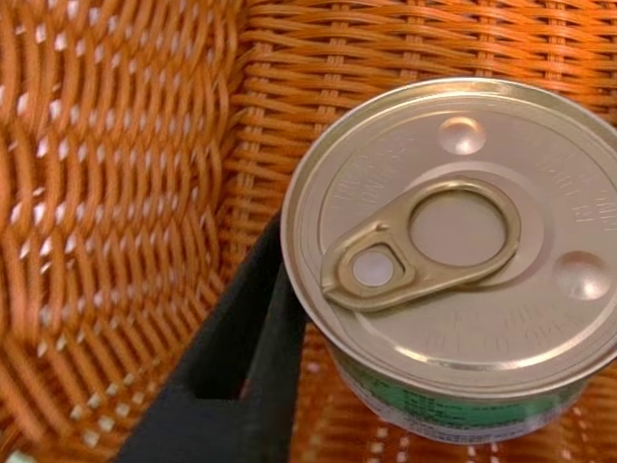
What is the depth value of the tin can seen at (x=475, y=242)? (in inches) 4.1 in
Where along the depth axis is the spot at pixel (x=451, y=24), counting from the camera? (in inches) 7.3 in
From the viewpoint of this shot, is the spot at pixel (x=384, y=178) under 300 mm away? yes
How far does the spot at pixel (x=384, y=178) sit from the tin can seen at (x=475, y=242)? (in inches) 0.9 in
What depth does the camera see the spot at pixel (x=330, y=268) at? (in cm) 10.7 cm
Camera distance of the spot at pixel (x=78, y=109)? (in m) 0.157 m
